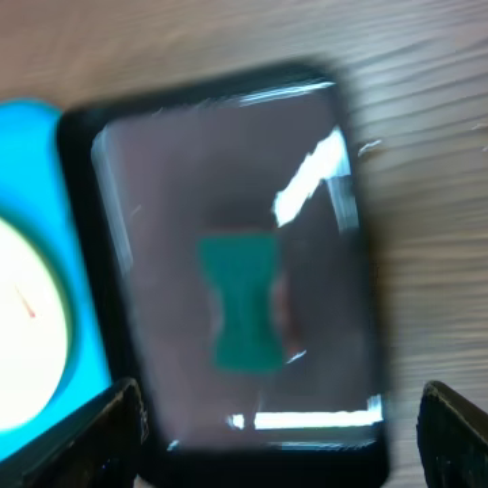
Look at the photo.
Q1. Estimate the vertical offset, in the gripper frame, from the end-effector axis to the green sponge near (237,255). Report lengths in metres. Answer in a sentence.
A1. The TCP, moving up or down in the tool frame to center on the green sponge near (237,255), needs to go 0.064 m down.

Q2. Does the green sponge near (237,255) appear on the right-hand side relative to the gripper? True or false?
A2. False.

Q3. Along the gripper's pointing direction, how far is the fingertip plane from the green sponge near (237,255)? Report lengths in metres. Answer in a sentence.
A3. Ignoring sideways offset, the green sponge near (237,255) is ahead of the fingertips along the gripper's axis by 0.201 m.

